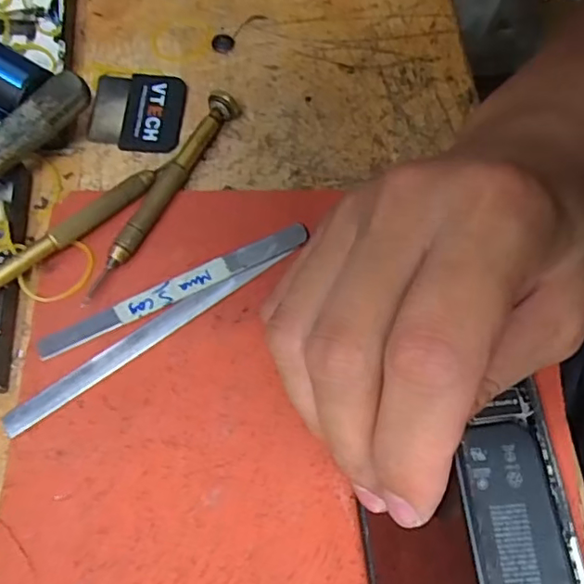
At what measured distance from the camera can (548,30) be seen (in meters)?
0.519

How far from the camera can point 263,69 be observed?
27.2 cm

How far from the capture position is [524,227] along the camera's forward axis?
0.443ft

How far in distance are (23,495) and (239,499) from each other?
76 mm

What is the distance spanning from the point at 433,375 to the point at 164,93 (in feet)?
0.646

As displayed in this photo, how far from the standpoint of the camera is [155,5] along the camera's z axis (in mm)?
285

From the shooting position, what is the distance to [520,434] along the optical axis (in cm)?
20.3

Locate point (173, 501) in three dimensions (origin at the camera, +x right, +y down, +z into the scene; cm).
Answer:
(-4.2, 7.4, 20.1)

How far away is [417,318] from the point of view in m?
0.129

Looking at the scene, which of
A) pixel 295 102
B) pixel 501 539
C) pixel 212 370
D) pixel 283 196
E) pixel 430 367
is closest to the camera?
pixel 430 367

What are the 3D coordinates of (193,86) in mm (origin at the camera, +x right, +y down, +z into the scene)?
(-47, -97, 269)

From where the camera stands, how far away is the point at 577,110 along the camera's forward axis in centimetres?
19.6

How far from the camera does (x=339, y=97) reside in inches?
10.52

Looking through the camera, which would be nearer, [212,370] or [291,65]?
[212,370]

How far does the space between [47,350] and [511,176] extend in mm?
175

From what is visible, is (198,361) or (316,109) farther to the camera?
(316,109)

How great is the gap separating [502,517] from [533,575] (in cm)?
1.9

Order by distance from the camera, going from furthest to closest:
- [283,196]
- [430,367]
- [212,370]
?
[283,196] > [212,370] > [430,367]

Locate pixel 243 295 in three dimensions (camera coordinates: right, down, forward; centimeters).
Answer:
(-1.9, 0.1, 22.7)

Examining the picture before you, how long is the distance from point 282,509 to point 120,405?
7.1 cm

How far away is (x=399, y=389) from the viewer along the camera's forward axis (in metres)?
0.129

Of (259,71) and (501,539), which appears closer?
(501,539)

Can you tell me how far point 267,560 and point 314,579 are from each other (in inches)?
0.68
